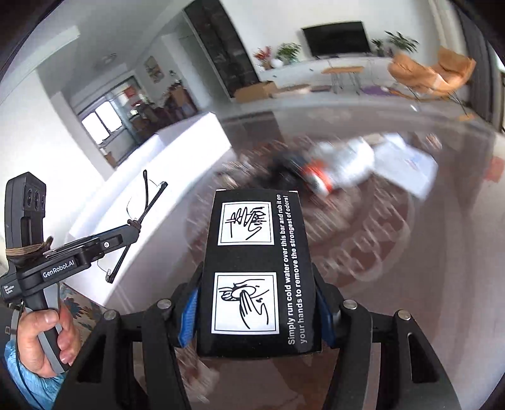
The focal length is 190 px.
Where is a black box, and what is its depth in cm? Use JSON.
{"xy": [256, 303], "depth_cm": 8.3}
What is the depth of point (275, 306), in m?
0.083
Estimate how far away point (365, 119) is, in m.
0.314
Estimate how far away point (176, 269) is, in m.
0.241
